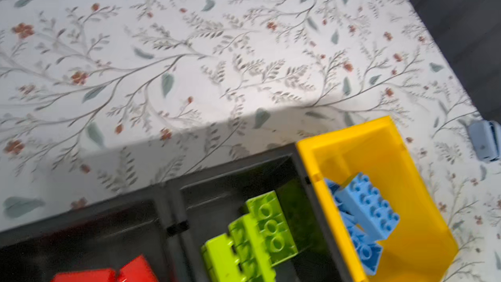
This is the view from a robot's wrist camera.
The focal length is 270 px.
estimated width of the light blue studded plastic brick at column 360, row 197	37 mm.
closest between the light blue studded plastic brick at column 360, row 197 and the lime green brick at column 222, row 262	The lime green brick.
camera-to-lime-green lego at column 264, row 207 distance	273 mm.
